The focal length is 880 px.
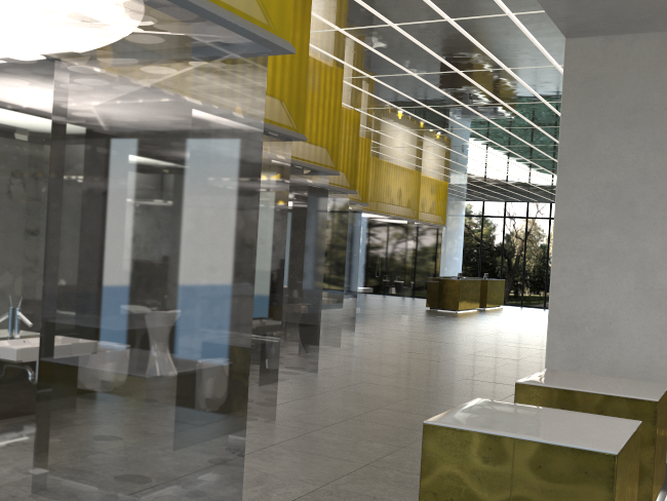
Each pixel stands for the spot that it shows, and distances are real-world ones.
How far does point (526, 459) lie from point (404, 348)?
1702cm

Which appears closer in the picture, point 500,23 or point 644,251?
point 644,251

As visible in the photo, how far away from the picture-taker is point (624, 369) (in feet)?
39.2

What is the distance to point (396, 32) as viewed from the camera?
14284 millimetres

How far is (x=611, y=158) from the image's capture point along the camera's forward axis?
39.6ft

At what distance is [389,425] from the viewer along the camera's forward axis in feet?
41.0

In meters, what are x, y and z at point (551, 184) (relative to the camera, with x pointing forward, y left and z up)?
(39.99, -9.17, 2.84)

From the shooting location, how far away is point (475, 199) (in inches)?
2047

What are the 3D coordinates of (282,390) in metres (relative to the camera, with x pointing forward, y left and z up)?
(14.71, 0.88, -2.34)

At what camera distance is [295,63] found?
38.6 feet

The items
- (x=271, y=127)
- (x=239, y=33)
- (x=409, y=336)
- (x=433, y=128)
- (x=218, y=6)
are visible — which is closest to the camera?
(x=218, y=6)

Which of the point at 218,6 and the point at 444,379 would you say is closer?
the point at 218,6

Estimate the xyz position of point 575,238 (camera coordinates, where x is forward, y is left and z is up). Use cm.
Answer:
(1221, -309, 15)

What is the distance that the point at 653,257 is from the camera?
38.9ft

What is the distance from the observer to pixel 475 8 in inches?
507

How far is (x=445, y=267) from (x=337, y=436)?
3921cm

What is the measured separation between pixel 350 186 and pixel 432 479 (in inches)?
620

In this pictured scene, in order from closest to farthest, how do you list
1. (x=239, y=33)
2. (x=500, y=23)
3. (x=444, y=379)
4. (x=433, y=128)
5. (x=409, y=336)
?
(x=239, y=33) → (x=500, y=23) → (x=444, y=379) → (x=433, y=128) → (x=409, y=336)

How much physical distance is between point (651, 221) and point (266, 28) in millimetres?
7099

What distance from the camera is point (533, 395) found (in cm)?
929

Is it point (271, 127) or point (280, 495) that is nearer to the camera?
point (280, 495)

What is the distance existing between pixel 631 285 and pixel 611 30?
10.6 feet

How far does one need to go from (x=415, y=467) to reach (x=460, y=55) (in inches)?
325
